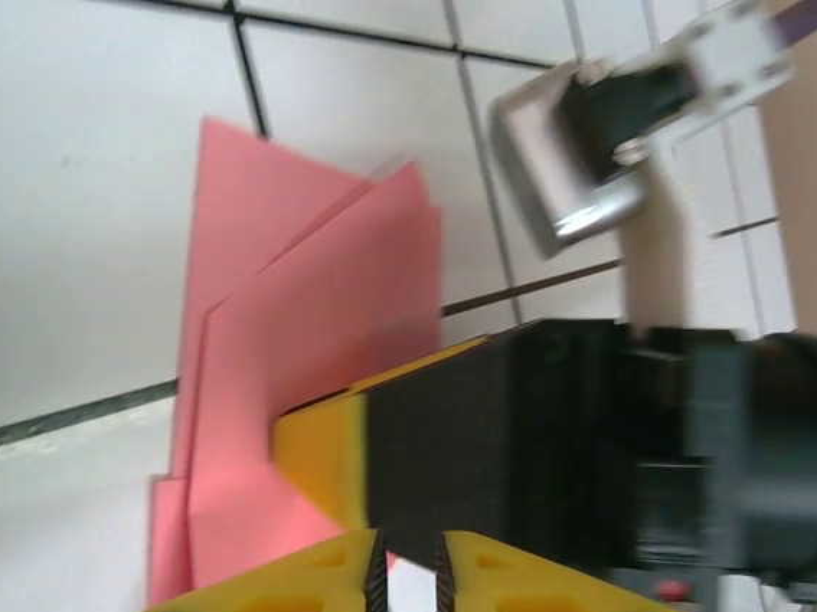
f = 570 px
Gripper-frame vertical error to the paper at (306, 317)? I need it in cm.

up: 0.5 cm

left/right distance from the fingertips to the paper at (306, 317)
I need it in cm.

left: 3.1 cm

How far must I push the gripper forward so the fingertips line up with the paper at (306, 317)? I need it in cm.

8.8 cm

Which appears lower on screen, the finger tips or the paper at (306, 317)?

the finger tips

